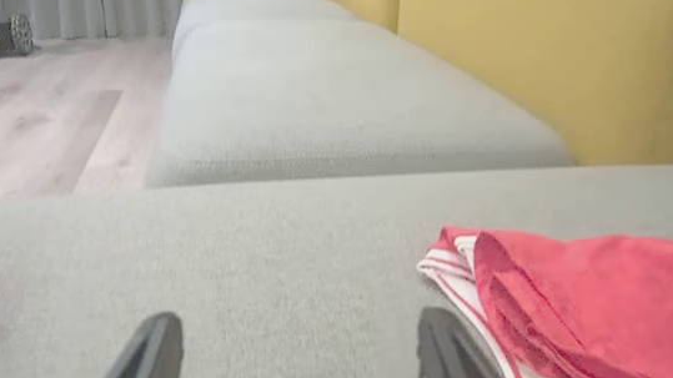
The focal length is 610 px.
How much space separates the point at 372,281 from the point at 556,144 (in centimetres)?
55.9

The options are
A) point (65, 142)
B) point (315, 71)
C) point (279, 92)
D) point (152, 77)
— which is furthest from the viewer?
point (152, 77)

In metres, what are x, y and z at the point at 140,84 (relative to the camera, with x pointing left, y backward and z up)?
(0.813, -2.561, 0.432)

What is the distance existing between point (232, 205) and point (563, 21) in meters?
0.65

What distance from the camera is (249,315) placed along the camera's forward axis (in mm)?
342

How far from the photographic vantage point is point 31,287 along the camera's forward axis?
1.202ft

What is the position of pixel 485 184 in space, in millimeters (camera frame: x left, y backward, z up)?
(-127, -540, 3)

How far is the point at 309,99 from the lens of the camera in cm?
87.4

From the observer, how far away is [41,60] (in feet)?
9.90

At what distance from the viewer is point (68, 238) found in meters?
0.43

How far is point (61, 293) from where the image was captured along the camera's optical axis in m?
0.36

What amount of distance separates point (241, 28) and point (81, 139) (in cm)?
73.9

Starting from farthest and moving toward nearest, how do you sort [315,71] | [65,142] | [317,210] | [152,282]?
1. [65,142]
2. [315,71]
3. [317,210]
4. [152,282]

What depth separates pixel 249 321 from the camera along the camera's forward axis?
1.100 ft

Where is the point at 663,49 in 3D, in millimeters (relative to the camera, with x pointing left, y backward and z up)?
(-377, -752, 159)

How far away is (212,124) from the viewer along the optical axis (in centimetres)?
79.9

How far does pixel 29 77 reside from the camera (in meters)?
2.65

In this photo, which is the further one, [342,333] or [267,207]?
[267,207]

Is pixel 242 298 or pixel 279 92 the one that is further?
pixel 279 92

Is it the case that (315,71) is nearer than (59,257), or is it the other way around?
(59,257)

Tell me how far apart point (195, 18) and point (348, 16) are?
45.5 centimetres

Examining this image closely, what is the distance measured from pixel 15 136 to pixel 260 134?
143.5 centimetres

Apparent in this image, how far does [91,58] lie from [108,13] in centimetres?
70.4
